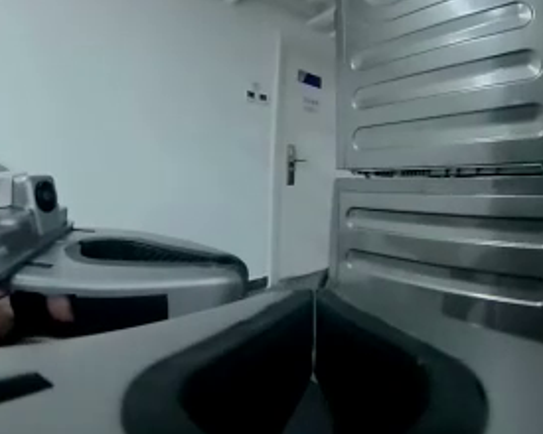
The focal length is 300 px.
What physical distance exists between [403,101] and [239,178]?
5.449 feet

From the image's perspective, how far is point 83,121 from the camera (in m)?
1.52

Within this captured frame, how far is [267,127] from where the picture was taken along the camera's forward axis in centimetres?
215.0

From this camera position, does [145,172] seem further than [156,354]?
Yes

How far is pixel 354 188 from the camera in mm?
619

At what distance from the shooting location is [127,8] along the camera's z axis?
1497 mm

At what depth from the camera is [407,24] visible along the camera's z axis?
0.46m

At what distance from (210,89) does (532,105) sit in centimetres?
188.7

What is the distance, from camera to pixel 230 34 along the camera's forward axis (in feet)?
6.17

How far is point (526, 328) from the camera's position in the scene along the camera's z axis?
0.36m

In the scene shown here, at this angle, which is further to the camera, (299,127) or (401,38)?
(299,127)

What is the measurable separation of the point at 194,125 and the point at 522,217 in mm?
1844

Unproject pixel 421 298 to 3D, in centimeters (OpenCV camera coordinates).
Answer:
(26.8, 16.1, 51.5)

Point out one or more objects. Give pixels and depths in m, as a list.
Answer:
- tall silver ribbed metal appliance [455, 91]: 0.414 m

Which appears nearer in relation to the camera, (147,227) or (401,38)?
(401,38)

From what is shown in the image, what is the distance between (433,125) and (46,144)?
1.82 m

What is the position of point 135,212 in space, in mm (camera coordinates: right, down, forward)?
(-807, -8, 1764)

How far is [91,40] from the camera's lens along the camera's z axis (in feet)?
4.74
